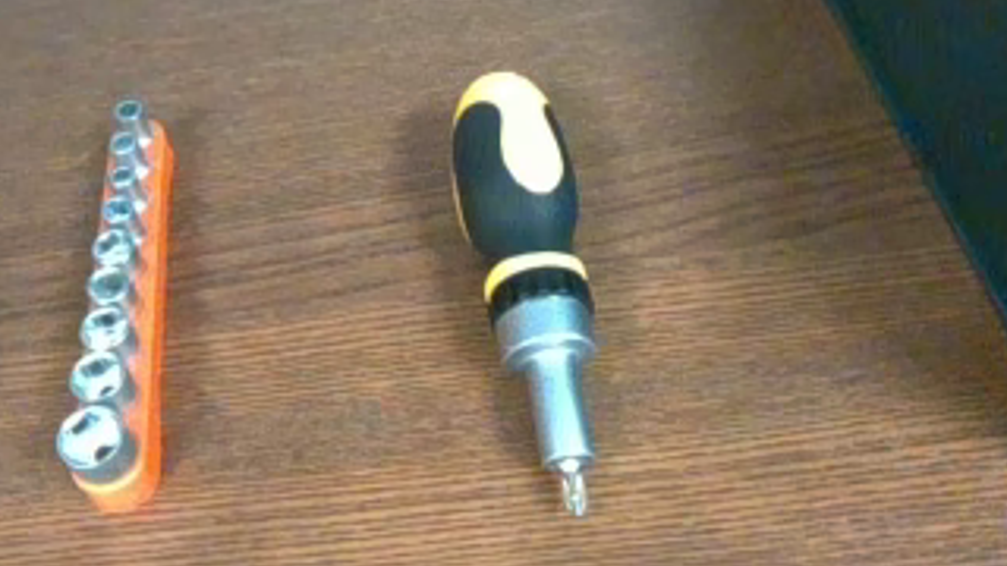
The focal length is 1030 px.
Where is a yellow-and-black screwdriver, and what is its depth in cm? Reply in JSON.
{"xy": [511, 158], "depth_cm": 24.8}
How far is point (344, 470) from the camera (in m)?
0.24
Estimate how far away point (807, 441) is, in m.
0.23
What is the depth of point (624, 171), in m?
0.28
